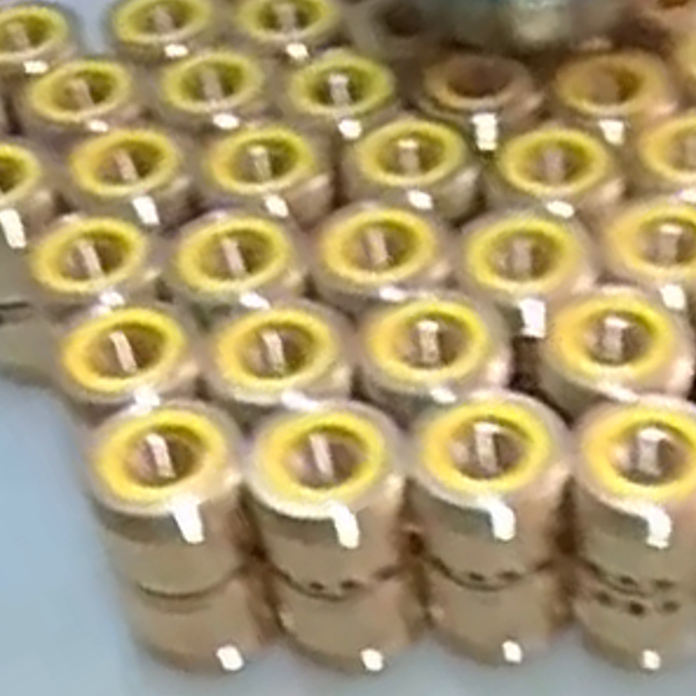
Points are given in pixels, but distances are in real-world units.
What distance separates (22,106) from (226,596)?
0.628 feet

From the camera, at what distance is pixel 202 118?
51.1 centimetres

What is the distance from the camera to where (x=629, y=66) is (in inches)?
19.89

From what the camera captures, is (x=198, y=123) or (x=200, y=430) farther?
(x=198, y=123)

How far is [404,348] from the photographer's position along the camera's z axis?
1.395ft

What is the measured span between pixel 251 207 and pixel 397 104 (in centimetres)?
6.6

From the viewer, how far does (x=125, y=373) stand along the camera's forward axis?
0.430 metres

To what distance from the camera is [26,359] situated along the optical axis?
0.521 metres

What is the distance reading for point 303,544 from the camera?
0.397 meters

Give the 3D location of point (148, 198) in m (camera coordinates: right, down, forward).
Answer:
(-0.060, -0.045, 0.483)

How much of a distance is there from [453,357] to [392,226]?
0.059m

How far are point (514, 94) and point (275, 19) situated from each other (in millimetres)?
96

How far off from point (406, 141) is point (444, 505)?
14.2 cm

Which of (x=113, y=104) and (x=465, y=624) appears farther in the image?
(x=113, y=104)

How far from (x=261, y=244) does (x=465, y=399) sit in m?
0.093

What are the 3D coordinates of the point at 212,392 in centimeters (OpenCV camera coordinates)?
(-3.6, 1.2, 41.9)

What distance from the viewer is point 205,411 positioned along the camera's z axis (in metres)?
0.414

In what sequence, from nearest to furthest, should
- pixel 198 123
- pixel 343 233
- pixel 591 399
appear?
pixel 591 399 → pixel 343 233 → pixel 198 123

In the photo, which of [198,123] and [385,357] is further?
[198,123]

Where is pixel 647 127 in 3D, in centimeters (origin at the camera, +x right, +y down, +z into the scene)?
(9.5, -6.9, 48.4)

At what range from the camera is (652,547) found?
0.386 metres

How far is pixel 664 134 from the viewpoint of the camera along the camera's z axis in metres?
0.480

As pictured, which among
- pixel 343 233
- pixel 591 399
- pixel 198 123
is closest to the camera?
pixel 591 399
